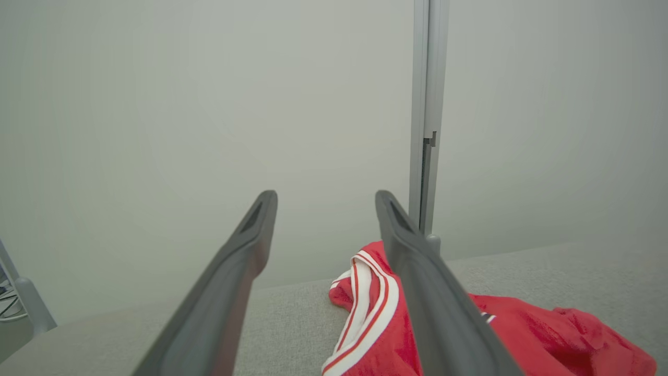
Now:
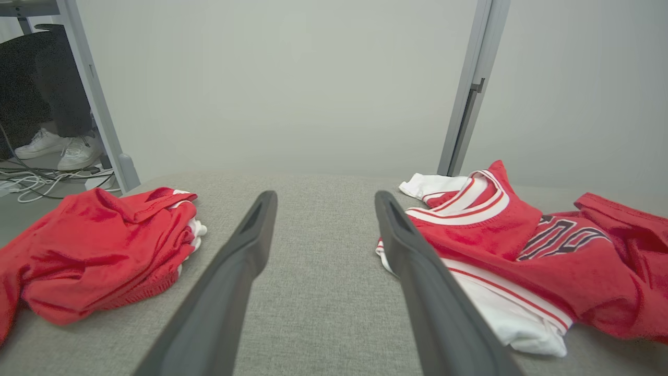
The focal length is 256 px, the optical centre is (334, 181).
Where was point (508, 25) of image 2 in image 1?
[448, 78]
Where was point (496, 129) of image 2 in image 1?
[459, 182]
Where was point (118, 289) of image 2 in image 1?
out of view
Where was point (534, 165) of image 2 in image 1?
[504, 211]
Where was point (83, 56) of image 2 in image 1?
out of view
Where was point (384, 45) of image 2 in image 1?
[323, 113]
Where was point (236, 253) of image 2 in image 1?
on the gripper
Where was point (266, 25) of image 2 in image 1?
[182, 107]
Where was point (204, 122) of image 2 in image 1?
[119, 227]
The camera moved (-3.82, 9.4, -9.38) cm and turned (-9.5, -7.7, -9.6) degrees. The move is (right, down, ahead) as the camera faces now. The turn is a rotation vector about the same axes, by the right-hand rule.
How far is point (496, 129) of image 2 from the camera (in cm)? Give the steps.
Same point in image 1: (459, 182)
Lens distortion: small
Corrected for the turn = (459, 182) rotated by (9.5, 7.7, 9.6) degrees = (507, 164)
Parallax in y = 164 - 129 = 35 px
Pixels from centre = 164 - 181 = -17 px
Depth = (focal length * move down - pixels from centre * move ahead) / parallax = (256 * 9.4 - (-17) * (-9.38)) / 35 = (2406.4 - 159.46) / 35 = 2246.94 / 35 = 64.2 cm
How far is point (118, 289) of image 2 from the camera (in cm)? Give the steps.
Same point in image 1: out of view, so can't triangulate
Depth ≈ 18.9 cm
